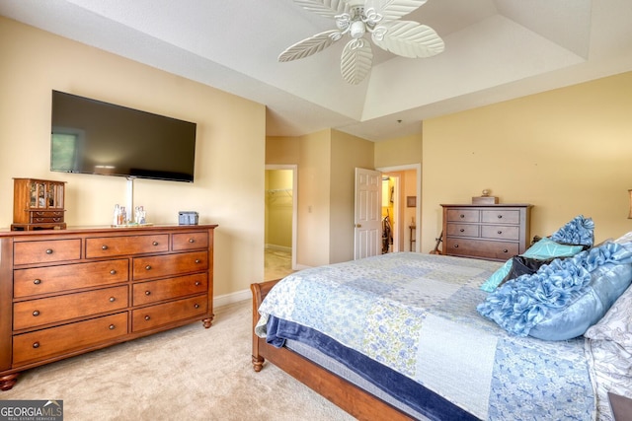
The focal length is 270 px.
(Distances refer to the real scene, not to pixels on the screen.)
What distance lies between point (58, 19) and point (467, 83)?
3958mm

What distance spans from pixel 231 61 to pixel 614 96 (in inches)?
158

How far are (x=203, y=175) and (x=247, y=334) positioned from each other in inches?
71.3

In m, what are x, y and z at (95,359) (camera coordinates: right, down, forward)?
(-1.69, 1.14, 2.10)

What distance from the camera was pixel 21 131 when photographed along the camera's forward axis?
7.05 feet

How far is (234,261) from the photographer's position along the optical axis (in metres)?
3.48

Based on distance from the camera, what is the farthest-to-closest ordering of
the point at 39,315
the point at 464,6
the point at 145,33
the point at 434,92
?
the point at 434,92 > the point at 464,6 > the point at 145,33 > the point at 39,315

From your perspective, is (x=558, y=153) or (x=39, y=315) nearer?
(x=39, y=315)

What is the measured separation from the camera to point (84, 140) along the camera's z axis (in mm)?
2268

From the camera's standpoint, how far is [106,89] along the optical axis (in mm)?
2535

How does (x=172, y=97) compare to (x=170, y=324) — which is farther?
(x=172, y=97)

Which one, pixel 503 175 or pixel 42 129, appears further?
pixel 503 175

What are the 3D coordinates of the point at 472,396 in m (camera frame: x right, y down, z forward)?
(0.54, 0.65, 0.95)

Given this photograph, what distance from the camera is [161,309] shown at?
2.40 metres

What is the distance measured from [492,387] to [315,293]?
2.86 ft

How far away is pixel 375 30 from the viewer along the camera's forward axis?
6.13 feet

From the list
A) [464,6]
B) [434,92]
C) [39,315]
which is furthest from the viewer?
[434,92]

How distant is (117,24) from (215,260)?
239cm

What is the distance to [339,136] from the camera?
500 cm

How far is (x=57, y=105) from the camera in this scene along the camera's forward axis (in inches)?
84.1

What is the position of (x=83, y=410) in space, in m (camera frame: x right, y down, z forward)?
(-1.33, 1.14, 1.56)

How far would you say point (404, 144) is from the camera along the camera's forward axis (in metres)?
5.33

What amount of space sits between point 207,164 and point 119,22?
4.78ft
